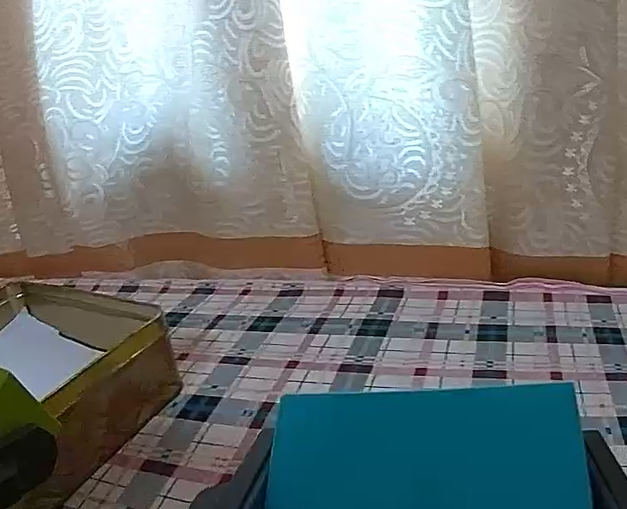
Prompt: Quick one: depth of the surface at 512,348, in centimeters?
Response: 32.3

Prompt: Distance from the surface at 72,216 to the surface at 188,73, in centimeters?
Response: 19.4

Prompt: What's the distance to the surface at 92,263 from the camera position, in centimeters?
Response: 53.4

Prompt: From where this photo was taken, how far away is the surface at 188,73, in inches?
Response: 17.4

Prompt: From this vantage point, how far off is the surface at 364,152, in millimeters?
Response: 414

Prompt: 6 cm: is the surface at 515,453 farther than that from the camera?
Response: Yes

